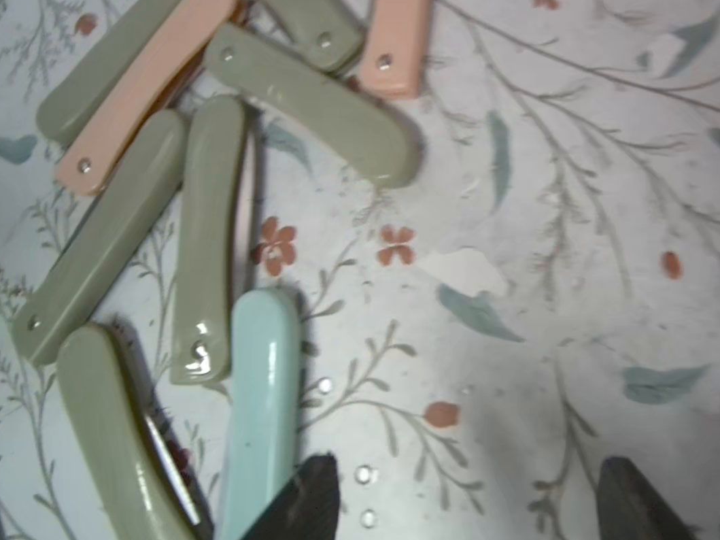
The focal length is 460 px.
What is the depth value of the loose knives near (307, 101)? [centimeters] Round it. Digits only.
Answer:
18
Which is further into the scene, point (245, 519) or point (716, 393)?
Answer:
point (245, 519)
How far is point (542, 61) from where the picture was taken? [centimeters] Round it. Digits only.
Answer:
15
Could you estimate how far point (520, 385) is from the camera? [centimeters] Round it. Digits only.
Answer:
14
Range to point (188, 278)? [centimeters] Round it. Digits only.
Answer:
18
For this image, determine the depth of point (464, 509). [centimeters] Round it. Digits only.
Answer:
14
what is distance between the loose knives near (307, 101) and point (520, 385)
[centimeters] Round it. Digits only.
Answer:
12
